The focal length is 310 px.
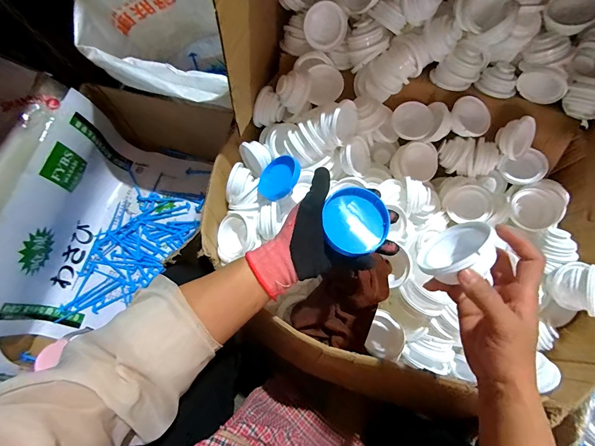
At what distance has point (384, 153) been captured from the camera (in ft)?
2.01

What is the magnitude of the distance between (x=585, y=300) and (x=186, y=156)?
927mm

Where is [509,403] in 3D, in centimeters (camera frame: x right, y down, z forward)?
(18.0, 15.4, 26.3)

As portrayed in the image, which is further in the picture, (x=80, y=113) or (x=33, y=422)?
(x=80, y=113)

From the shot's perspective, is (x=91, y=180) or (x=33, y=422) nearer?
(x=33, y=422)

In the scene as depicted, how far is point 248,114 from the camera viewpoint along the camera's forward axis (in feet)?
1.72

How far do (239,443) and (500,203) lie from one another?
563mm

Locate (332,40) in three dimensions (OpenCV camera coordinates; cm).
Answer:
(6.3, -32.6, 55.3)

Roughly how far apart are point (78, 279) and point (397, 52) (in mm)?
894

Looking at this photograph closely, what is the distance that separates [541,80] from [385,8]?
291mm

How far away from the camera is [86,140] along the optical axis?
76.1cm

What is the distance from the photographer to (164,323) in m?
0.32

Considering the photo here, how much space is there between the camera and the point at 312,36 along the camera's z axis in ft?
1.81

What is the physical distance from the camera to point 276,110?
56.5 centimetres

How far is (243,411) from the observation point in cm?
47.0

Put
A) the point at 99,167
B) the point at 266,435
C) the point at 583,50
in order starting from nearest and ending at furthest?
1. the point at 266,435
2. the point at 583,50
3. the point at 99,167

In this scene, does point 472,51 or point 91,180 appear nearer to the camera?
point 472,51

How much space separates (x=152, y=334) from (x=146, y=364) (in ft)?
0.09

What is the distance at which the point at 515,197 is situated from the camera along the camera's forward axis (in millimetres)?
543

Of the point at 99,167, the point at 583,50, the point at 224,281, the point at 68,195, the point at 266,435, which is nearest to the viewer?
the point at 224,281

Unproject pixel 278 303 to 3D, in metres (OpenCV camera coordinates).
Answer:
(-0.030, 0.123, 0.474)

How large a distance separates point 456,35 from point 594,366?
0.54m

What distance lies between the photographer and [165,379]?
0.31m
